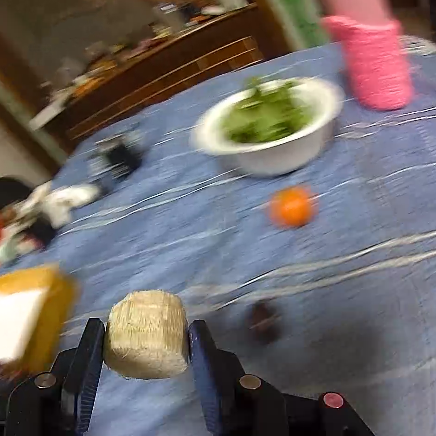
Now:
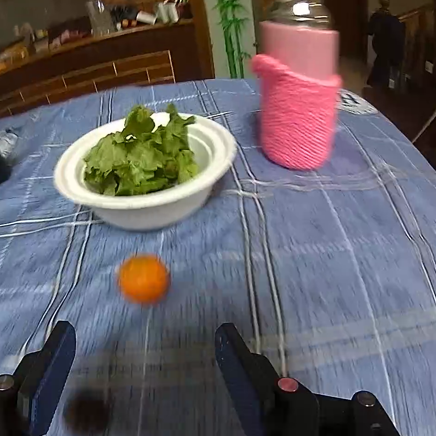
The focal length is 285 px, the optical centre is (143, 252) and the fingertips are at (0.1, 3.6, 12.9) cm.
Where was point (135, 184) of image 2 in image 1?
[266, 137]
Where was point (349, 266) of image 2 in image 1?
out of view
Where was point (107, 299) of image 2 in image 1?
[260, 231]
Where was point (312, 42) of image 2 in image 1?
out of view
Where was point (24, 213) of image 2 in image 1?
[167, 185]
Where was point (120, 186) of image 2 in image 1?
[255, 140]
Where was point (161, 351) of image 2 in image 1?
[318, 262]
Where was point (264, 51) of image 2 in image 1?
[329, 13]
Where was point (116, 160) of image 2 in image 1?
[247, 121]
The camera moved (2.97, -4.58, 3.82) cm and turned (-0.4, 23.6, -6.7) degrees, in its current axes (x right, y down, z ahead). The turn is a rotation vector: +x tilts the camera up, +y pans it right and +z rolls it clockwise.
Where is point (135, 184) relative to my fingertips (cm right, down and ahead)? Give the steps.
Same point in image 1: (266, 137)
Lens distortion: too large to triangulate
Depth ≈ 22.4 cm
Right of the camera = (x - centre x) * depth / focal length = (135 - 143) * 22.4 / 285 = -0.6 cm
Down from the camera = (y - centre y) * depth / focal length = (184 - 252) * 22.4 / 285 = -5.3 cm
From the fingertips = (right, down, depth) - fingertips = (-0.6, -5.3, 22.4) - (0.1, 3.6, 12.9) = (-0.7, -8.9, 9.5) cm
Is that point where the fingertips would close? no
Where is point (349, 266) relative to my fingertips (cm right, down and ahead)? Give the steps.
Same point in image 1: out of view, so can't triangulate
Depth ≈ 16.9 cm
Right of the camera ≈ 15.1 cm
Down from the camera ≈ 1.0 cm
From the fingertips = (right, down, depth) - fingertips = (15.1, 1.0, 16.9) - (0.1, 3.6, 12.9) = (15.0, -2.6, 4.0) cm
Is that point where the fingertips would close? no
